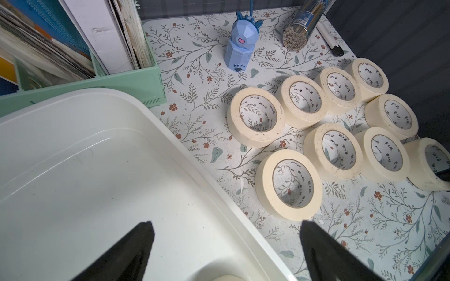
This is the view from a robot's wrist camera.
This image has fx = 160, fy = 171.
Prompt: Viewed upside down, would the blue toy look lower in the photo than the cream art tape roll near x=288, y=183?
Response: yes

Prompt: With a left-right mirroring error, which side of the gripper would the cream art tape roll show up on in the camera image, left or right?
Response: left

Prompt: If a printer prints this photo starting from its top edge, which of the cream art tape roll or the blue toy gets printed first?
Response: the blue toy

